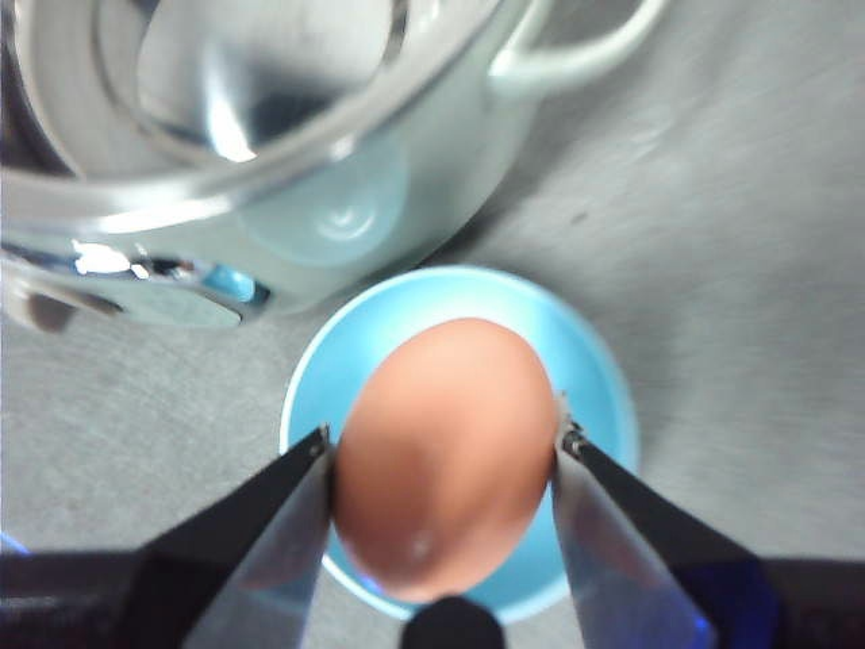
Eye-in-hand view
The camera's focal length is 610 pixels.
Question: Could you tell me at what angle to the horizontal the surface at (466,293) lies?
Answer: About 70 deg

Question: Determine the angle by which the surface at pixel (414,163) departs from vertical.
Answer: About 4 deg

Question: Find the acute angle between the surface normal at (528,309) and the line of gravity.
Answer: About 72 deg

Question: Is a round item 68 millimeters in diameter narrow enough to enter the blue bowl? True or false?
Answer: True

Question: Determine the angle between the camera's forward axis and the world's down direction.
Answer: About 10 deg

